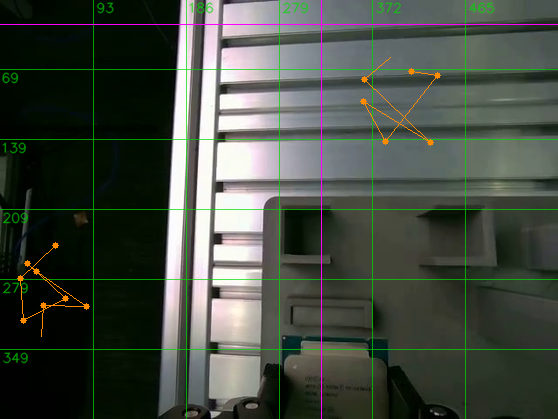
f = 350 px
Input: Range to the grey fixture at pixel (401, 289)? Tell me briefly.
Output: Close to 216 mm.
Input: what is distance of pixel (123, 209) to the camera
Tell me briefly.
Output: Maybe 1195 mm.
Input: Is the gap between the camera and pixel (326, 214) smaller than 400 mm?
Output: yes
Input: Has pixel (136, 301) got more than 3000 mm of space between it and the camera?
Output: no
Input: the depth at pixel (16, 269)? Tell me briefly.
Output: It's 1153 mm away.
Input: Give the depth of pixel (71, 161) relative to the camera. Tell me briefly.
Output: That's 1226 mm.
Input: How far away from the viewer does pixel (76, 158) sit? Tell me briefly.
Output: 1226 mm or so.
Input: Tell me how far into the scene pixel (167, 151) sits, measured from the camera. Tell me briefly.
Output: Depth: 1198 mm.
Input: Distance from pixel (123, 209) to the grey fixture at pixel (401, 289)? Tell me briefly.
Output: approx 1159 mm
